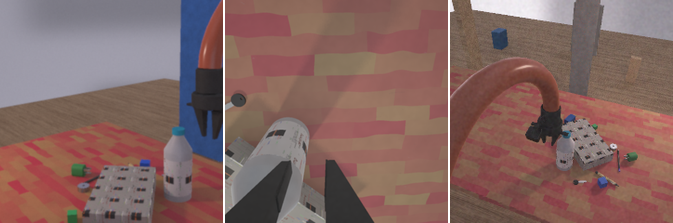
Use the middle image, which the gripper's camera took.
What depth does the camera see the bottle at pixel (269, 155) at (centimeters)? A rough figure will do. Somewhere near 17 centimeters.
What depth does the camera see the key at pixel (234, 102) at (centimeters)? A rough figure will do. Somewhere near 25 centimeters.
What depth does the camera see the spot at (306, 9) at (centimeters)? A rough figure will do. Somewhere near 22 centimeters.
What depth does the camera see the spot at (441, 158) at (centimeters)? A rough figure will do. Somewhere near 32 centimeters.
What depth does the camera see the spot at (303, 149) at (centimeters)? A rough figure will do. Somewhere near 22 centimeters.
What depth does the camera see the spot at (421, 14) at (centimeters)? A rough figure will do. Somewhere near 23 centimeters.
